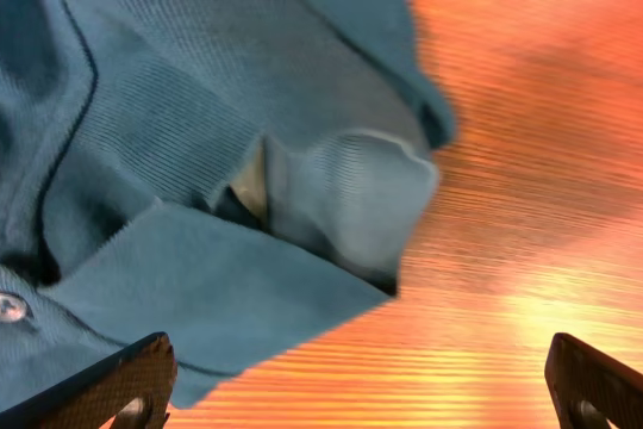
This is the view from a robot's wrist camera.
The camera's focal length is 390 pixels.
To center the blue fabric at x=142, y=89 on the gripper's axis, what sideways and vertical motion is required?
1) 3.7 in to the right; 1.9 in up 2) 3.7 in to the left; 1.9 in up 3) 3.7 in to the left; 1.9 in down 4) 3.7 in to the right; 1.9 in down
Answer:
2
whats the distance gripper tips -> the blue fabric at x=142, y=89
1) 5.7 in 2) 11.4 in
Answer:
1
